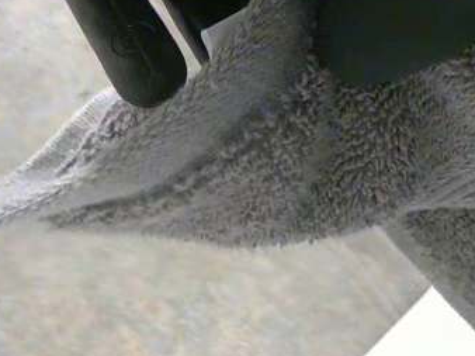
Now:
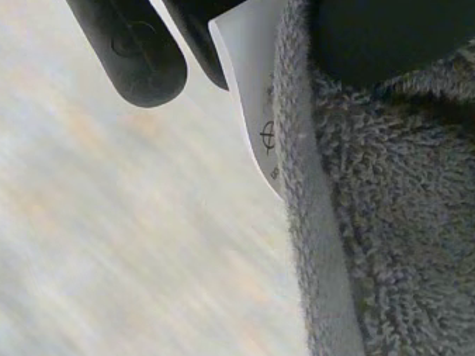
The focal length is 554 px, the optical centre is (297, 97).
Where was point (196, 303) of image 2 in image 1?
out of view
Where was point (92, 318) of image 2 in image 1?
out of view
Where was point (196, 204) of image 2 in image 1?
[87, 278]
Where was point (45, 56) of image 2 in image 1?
out of view
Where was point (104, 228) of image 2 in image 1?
out of view
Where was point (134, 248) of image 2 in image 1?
[26, 318]
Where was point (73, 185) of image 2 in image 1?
out of view
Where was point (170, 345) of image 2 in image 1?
out of view
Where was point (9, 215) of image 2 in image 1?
out of view
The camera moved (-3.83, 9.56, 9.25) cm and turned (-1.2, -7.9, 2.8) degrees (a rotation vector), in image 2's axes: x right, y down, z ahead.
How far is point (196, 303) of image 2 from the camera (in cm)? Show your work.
In image 1: out of view, so can't triangulate
Estimated depth ≈ 57.7 cm
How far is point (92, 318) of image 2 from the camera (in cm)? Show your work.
In image 1: out of view, so can't triangulate
Estimated depth ≈ 56.5 cm
